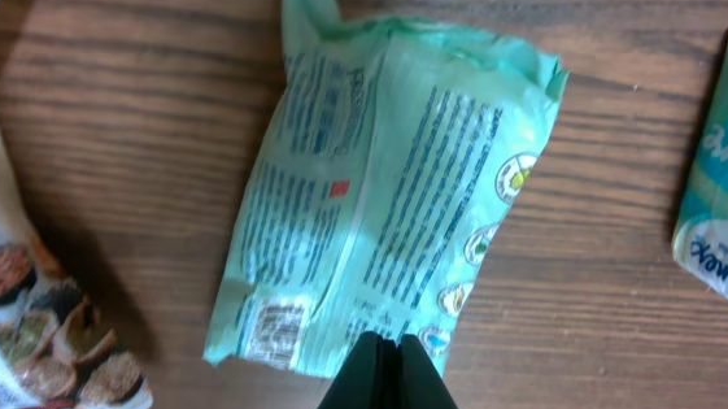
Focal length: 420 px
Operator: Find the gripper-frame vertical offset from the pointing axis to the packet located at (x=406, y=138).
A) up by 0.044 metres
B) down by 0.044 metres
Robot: A
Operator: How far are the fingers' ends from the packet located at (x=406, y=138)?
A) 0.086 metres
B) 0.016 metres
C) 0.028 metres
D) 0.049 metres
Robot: D
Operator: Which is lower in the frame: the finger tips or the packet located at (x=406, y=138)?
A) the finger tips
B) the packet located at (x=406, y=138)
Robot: A
